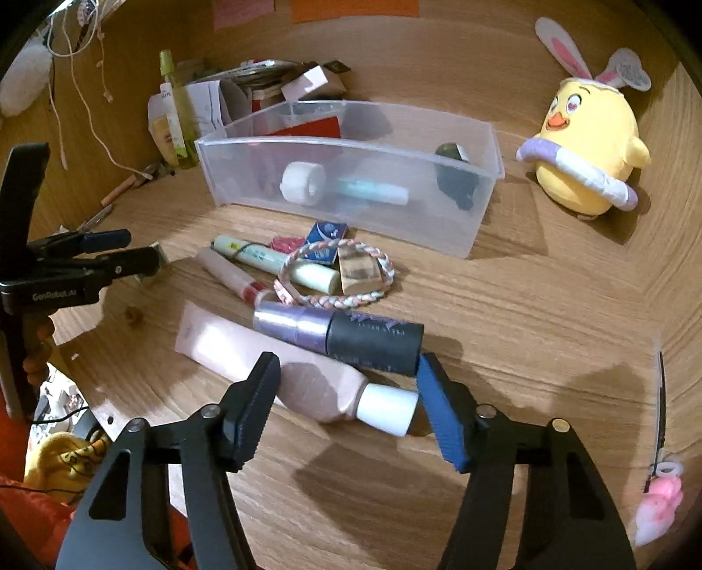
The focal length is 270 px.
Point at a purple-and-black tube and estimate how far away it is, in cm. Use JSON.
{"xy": [342, 333], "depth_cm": 12.2}
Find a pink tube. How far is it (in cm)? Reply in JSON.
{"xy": [307, 377], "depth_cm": 11.5}
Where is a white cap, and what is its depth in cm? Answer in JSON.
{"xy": [386, 408], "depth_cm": 10.2}
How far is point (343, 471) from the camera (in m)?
0.102
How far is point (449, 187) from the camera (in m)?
0.150
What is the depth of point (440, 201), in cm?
16.1
